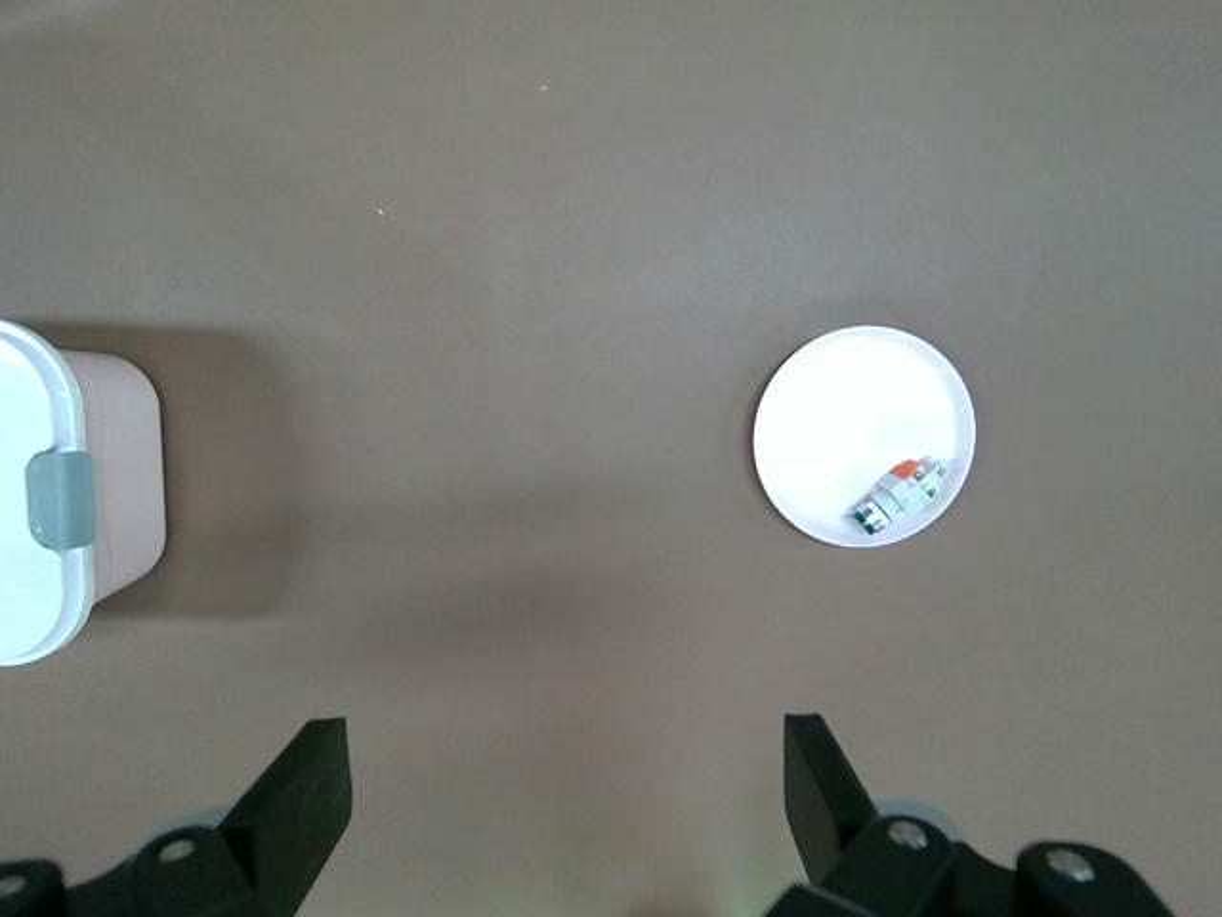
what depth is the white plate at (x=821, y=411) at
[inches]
The distance from the camera to the white plate at (x=821, y=411) is 24.6 inches.
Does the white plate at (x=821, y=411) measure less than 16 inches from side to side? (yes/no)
yes
